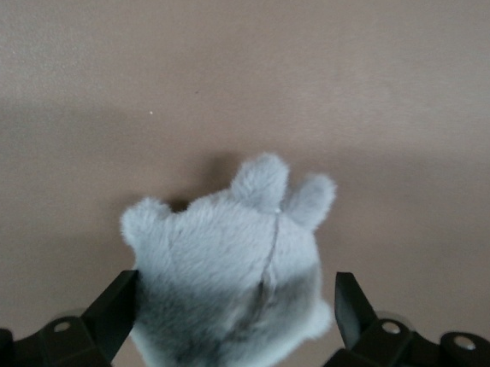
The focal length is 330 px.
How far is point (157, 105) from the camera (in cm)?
16.8
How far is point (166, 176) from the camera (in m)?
0.174
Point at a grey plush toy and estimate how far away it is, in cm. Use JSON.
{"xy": [229, 285], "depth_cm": 13.1}
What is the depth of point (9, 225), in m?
0.165
